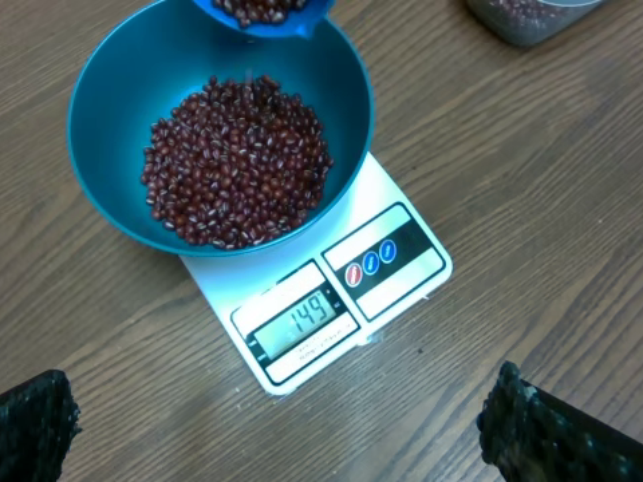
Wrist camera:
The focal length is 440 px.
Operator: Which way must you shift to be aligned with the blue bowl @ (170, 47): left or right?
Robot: Left
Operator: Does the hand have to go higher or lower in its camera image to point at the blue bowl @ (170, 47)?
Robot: Up
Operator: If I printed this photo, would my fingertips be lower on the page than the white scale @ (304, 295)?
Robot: Yes
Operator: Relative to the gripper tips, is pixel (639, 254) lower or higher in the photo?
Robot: Higher
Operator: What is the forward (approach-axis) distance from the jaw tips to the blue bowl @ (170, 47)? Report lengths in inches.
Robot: 9.4 inches
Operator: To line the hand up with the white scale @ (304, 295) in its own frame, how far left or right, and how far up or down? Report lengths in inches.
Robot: 0.5 inches to the right; 3.4 inches down
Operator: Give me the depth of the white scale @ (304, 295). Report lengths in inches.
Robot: 11.4 inches
